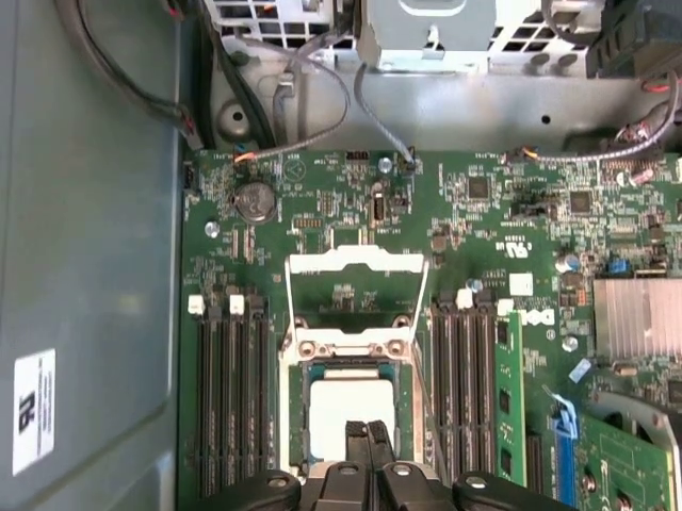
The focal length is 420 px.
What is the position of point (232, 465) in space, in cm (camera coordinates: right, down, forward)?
(-5.6, 10.7, 21.7)

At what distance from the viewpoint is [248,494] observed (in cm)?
9.2

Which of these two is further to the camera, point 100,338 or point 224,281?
point 224,281

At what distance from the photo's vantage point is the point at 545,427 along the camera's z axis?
227 millimetres

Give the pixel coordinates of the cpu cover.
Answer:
(357, 257)

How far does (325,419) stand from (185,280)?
0.342 ft

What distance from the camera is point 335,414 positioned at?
21.5cm

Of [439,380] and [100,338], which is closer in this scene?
[100,338]

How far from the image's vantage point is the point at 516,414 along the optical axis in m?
0.199

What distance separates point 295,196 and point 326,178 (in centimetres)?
2.0

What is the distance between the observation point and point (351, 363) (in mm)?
220

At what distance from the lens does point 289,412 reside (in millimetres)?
222

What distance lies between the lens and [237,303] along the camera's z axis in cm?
20.8

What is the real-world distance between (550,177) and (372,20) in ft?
0.464

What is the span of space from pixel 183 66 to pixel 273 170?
7.9 cm

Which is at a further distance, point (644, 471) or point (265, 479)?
point (644, 471)

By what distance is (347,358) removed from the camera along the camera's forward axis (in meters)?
0.221

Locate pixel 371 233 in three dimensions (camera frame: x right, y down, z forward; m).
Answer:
(0.016, -0.015, 0.230)
